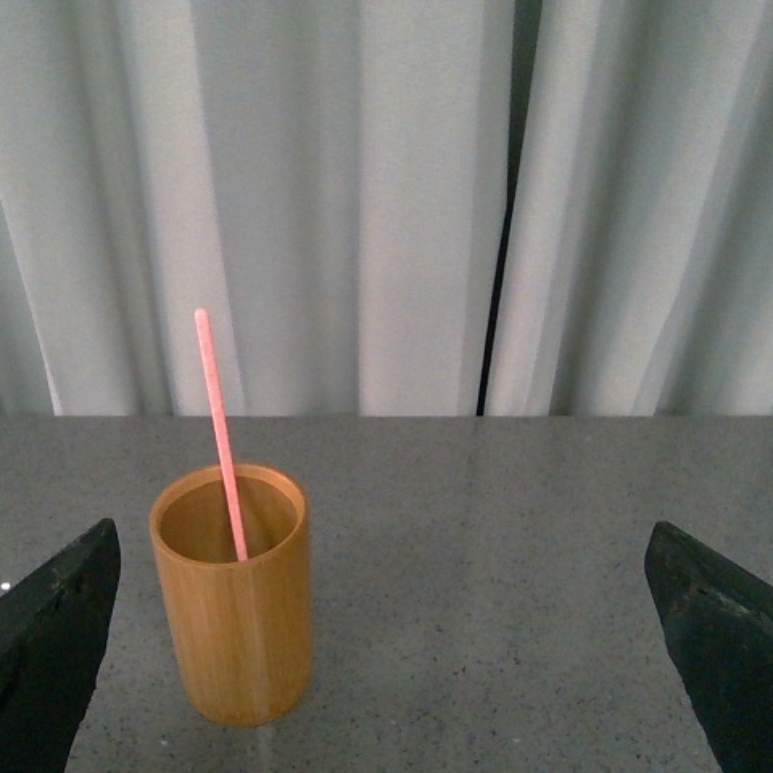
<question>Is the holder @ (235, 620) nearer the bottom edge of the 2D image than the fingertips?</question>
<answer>yes</answer>
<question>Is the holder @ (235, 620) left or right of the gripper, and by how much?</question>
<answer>left: 4.9 centimetres</answer>
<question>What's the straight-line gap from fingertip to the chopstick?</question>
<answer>~26.1 centimetres</answer>
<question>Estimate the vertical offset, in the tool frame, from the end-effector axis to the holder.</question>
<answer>down: 18.4 centimetres</answer>
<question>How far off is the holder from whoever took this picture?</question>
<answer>~31.4 centimetres</answer>
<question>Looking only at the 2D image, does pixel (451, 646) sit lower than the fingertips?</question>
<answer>yes</answer>
